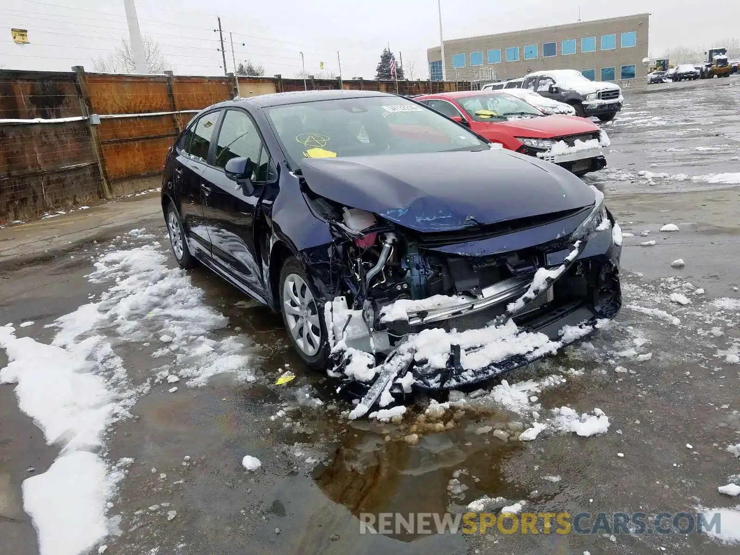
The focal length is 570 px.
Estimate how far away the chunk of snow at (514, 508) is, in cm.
226.4
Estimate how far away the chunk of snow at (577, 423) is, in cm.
274.8
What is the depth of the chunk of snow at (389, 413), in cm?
293.8
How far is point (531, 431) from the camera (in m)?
2.701
